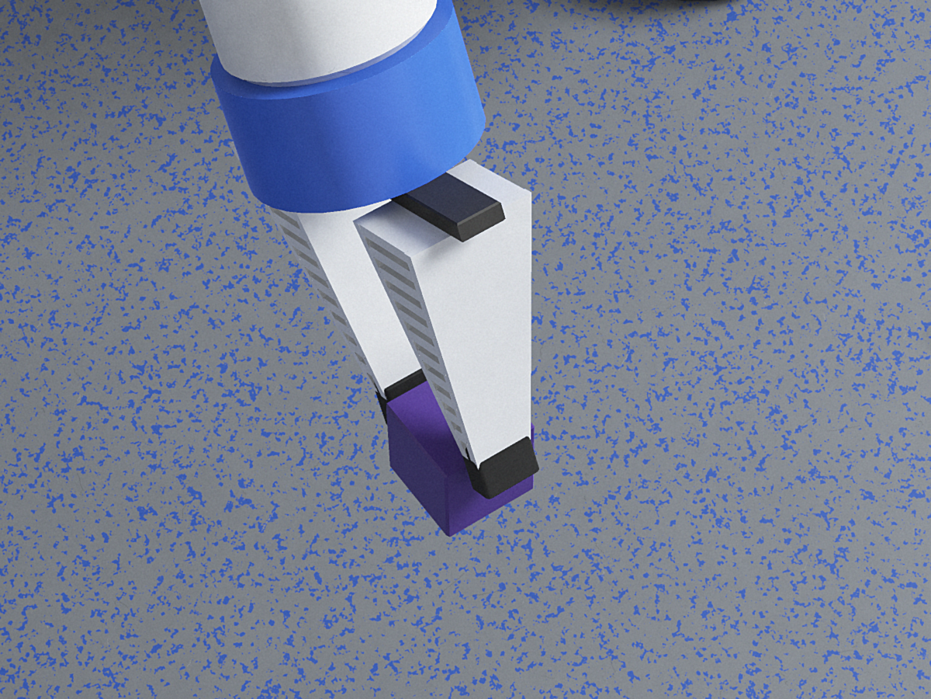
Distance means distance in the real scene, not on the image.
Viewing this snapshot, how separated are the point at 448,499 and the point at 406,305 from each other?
7.9cm

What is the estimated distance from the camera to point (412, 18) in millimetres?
675

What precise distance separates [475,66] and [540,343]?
0.127 m

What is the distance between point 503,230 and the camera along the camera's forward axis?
2.237 feet

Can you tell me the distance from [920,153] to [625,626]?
23.4cm

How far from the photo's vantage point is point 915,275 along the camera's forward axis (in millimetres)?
1008

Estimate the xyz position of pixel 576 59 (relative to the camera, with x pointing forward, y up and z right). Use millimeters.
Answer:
(1048, 120, 46)

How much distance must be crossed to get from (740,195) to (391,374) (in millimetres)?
292

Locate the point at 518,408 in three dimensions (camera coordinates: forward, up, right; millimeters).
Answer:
(729, -17, 15)

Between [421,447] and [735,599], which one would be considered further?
[735,599]

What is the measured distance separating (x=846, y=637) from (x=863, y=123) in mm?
218

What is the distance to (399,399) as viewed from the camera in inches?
29.86

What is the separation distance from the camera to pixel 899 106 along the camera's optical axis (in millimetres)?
1037

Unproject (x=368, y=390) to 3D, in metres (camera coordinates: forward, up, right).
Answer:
(0.994, -0.016, -0.038)

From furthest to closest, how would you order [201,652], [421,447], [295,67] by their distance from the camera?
[201,652]
[421,447]
[295,67]

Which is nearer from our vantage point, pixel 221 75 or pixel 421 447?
pixel 221 75

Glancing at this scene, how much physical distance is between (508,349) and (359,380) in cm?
29.0

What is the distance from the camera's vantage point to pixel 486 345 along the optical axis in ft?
2.312

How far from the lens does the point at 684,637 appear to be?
95.4 centimetres

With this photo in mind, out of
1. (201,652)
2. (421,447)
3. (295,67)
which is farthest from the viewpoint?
(201,652)

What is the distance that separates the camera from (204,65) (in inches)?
41.34

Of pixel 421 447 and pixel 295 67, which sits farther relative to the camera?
pixel 421 447

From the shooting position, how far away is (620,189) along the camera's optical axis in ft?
3.363
